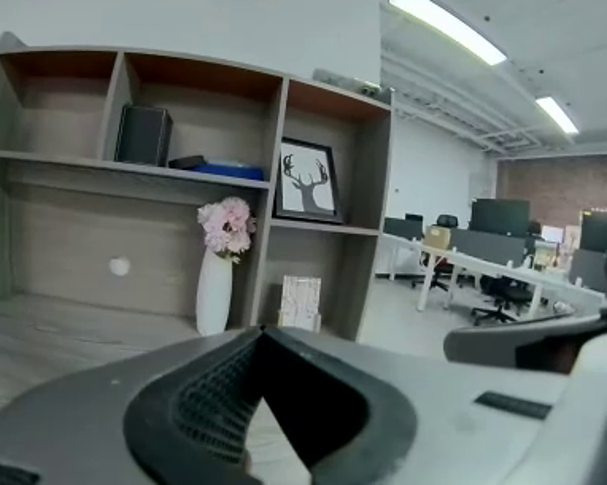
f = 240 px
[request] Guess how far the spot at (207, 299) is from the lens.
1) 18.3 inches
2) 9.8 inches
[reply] 1) 18.3 inches
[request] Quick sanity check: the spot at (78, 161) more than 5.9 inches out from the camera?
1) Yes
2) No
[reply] 1) Yes
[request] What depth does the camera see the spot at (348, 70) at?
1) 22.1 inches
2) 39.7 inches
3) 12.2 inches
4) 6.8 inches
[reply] 1) 22.1 inches
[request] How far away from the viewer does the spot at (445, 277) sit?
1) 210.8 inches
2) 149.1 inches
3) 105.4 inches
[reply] 2) 149.1 inches
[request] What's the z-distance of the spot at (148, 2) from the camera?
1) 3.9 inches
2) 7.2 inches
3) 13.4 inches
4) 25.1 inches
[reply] 3) 13.4 inches
